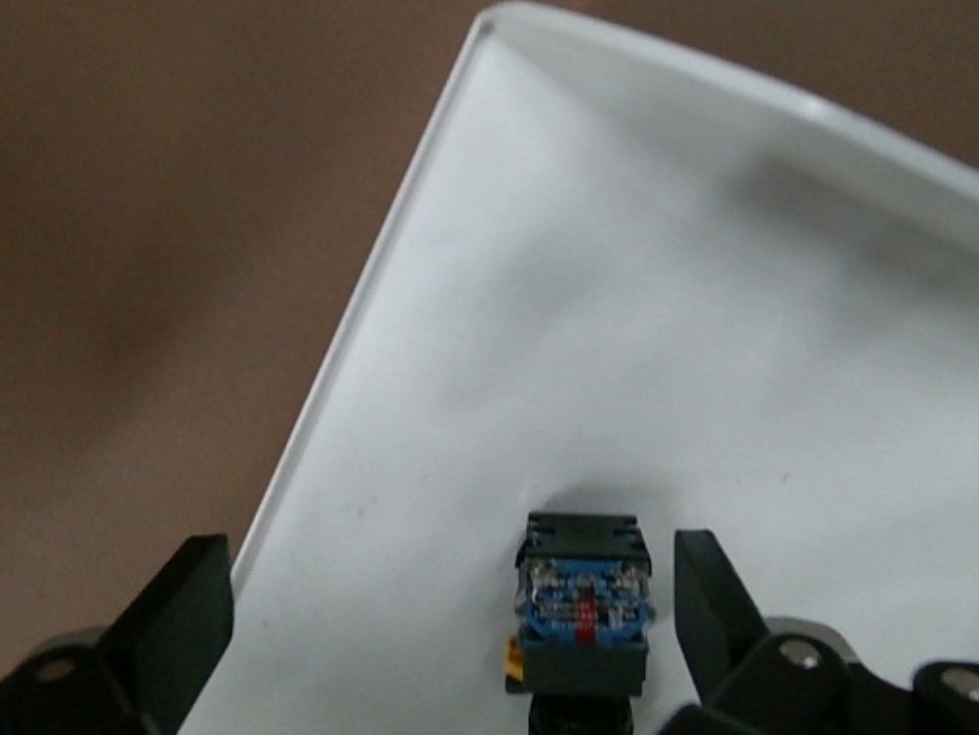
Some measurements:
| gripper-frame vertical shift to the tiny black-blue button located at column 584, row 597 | down: 35 mm |
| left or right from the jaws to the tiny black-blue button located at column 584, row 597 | right |
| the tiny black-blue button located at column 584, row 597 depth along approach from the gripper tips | 39 mm |
